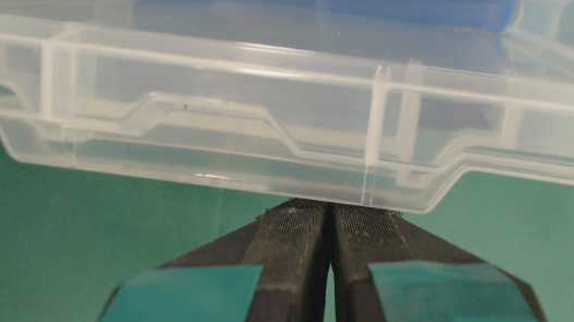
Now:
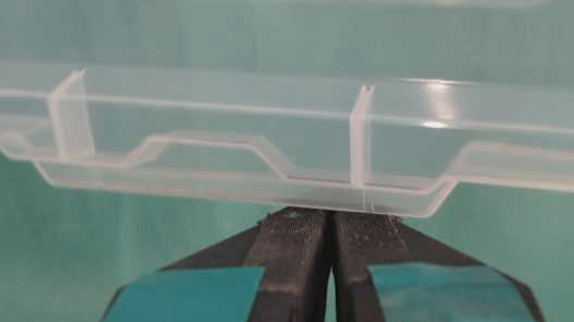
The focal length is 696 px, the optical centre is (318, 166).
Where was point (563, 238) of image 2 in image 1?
out of view
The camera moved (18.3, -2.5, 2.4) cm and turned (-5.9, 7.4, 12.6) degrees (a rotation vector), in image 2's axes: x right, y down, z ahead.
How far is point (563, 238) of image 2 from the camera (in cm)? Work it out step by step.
Same point in image 1: out of view, so can't triangulate
Depth by eye ≈ 32.4 cm
